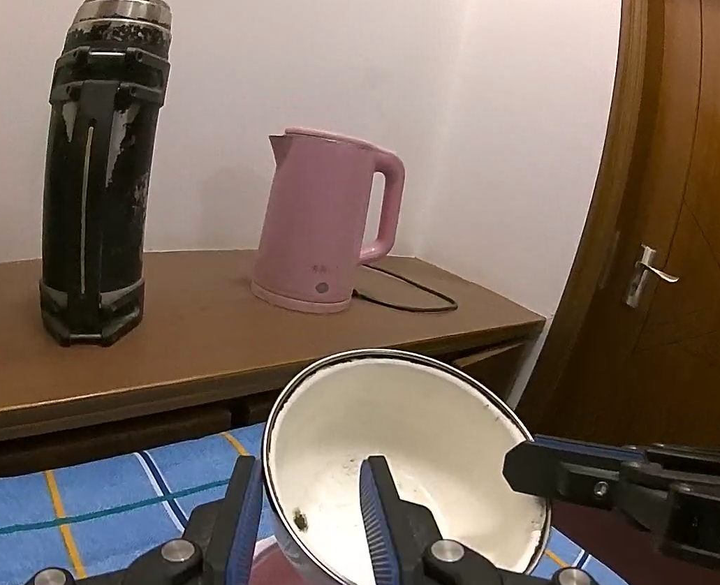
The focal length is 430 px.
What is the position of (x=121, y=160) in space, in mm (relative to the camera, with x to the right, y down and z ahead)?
(-196, -120, 314)

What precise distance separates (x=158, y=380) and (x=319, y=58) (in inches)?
26.13

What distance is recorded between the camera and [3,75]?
38.3 cm

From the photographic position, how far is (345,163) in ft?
1.683

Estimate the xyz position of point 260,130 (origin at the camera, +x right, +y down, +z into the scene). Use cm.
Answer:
(-16.6, -29.0, 70.4)

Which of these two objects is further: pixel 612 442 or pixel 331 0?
pixel 612 442

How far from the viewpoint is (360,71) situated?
0.791 metres

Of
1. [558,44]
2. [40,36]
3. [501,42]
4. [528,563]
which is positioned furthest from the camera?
[501,42]

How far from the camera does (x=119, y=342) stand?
355 mm

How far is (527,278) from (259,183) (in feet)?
1.890

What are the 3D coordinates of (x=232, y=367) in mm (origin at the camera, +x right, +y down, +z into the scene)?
(-114, 66, 368)

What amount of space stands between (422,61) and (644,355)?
32.97 inches

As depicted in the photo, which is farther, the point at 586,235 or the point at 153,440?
the point at 586,235

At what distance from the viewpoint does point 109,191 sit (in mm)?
310

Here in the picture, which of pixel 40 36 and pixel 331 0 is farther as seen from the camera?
pixel 331 0

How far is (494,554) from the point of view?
0.127 meters

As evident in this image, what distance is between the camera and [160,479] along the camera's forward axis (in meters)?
0.266

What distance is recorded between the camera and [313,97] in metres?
0.748

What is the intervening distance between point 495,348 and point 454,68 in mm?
693

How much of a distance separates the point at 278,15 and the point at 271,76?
121mm

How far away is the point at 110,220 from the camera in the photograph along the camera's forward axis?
31.9 cm

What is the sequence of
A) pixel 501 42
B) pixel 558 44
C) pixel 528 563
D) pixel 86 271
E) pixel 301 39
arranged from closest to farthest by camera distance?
pixel 528 563
pixel 86 271
pixel 301 39
pixel 558 44
pixel 501 42

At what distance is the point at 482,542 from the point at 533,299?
808 millimetres
